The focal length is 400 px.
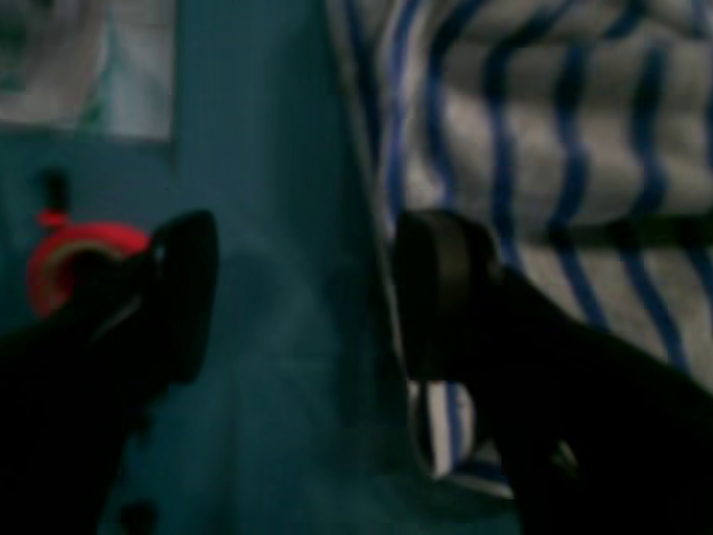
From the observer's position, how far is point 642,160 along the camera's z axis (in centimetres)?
14.3

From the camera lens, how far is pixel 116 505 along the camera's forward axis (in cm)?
18.1

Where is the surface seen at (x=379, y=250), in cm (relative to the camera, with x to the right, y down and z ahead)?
(0.8, -0.6, 15.0)

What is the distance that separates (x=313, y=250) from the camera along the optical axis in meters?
0.151

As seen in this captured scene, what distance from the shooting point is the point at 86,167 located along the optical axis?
0.140 m

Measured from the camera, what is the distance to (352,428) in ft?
0.557

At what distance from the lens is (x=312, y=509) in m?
0.181

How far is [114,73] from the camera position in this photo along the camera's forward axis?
13.2cm

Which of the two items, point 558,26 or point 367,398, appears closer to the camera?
point 558,26

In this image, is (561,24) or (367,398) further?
(367,398)

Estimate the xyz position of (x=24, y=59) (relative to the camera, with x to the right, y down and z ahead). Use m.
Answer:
(-0.114, -0.071, 0.127)

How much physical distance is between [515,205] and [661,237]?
5.3cm

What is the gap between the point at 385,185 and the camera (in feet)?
0.443

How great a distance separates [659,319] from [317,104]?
0.146 metres

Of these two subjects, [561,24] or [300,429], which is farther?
[300,429]

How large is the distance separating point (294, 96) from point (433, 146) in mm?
50

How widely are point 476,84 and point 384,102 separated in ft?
0.099

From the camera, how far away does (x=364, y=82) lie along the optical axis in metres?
0.132

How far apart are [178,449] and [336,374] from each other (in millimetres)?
82

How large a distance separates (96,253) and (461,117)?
0.140m

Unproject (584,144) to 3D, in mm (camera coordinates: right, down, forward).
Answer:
(75, -41, 141)
